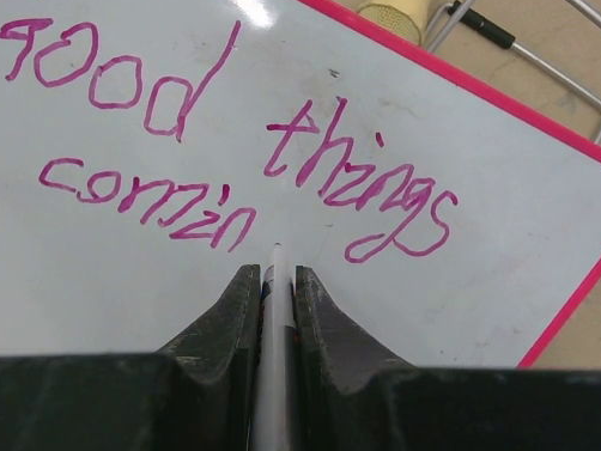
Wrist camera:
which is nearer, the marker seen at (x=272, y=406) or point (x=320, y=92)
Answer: the marker seen at (x=272, y=406)
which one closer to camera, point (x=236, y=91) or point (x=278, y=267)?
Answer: point (x=278, y=267)
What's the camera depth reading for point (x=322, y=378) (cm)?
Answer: about 7.5 centimetres
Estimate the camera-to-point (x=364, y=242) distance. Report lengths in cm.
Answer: about 20.2 centimetres
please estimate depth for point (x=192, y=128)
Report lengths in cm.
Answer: about 18.6 centimetres
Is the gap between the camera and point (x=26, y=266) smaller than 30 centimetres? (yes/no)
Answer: yes
